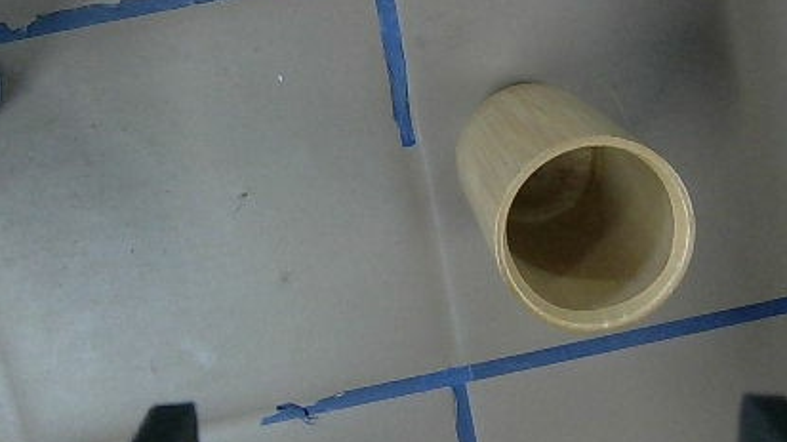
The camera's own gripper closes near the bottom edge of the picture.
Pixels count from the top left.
What is the Euclidean distance from the gripper fingertips to the wooden cup at (582, 214) in cm?
Answer: approx. 30.3 cm
